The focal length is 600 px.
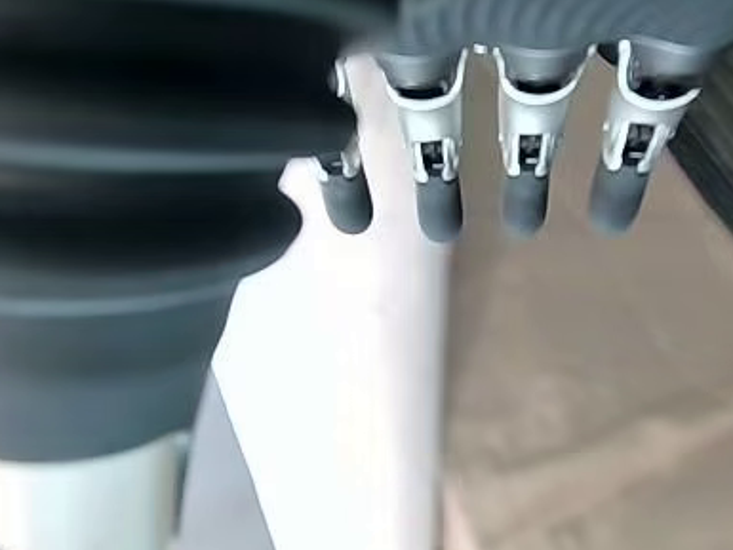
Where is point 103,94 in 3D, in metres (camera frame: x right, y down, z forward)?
(-0.022, -0.015, 0.057)

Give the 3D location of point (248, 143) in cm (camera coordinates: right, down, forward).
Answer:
(-1.2, -1.3, 6.5)

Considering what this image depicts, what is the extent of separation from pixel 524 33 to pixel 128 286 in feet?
0.200

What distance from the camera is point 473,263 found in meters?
0.416

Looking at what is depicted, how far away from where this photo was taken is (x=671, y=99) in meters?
0.119

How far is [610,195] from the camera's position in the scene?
5.82 inches

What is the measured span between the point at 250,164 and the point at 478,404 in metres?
0.330

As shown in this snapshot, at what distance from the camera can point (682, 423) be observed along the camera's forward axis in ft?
1.192

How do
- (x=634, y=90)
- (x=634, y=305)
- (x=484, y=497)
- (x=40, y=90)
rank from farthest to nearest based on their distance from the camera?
(x=634, y=305), (x=484, y=497), (x=634, y=90), (x=40, y=90)

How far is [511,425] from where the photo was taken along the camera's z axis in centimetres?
36.5

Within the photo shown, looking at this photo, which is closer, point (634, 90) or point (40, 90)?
point (40, 90)

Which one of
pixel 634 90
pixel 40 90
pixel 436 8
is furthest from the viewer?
pixel 634 90

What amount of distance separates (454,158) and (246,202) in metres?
0.099

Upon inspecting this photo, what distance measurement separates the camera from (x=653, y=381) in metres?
0.375

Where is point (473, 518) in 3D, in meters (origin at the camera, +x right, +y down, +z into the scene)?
(0.064, 0.146, 0.346)

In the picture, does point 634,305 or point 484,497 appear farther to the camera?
point 634,305

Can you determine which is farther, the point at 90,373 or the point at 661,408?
the point at 661,408

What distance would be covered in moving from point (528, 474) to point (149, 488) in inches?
12.37

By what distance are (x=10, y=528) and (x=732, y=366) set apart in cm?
42.4

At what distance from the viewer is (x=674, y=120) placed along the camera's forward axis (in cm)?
12.6

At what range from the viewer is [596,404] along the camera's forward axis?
0.369 m

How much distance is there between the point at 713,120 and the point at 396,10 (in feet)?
2.583

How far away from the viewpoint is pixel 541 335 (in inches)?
15.33
